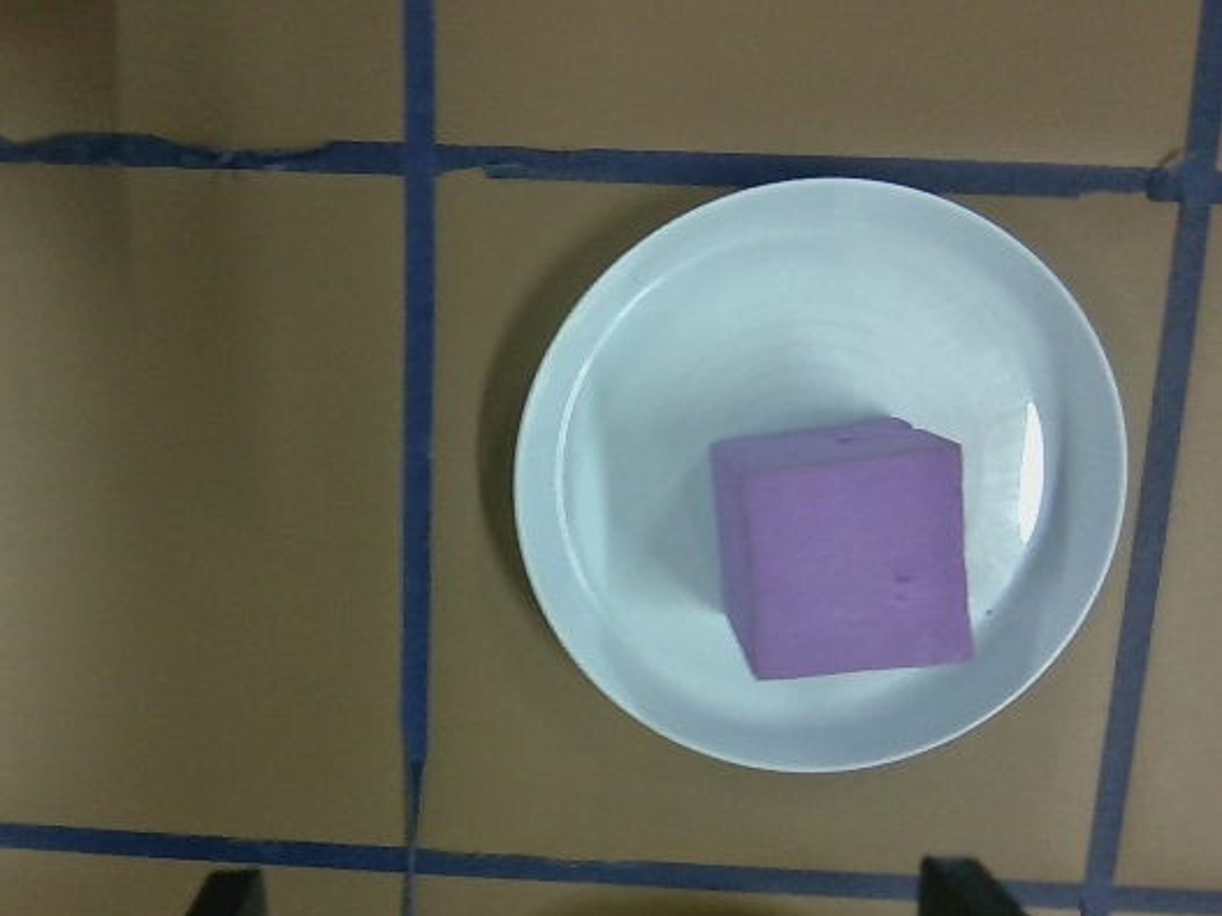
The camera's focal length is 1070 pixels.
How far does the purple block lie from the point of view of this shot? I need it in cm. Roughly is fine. ~33cm.
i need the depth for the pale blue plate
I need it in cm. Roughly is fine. ~38cm.
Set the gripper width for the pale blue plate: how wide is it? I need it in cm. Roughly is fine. ~22cm.
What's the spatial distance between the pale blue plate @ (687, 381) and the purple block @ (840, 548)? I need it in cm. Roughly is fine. ~8cm.
